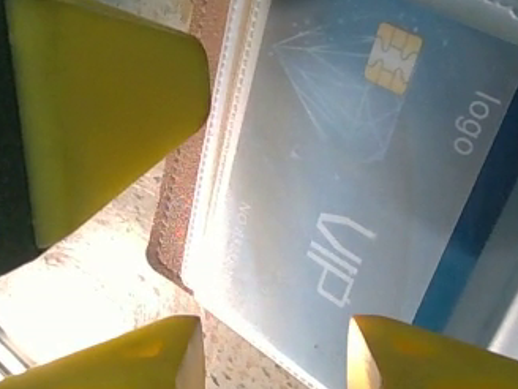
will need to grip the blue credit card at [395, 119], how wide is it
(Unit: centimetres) 5.3 cm
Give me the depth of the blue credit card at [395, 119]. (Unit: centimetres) 11.0 cm
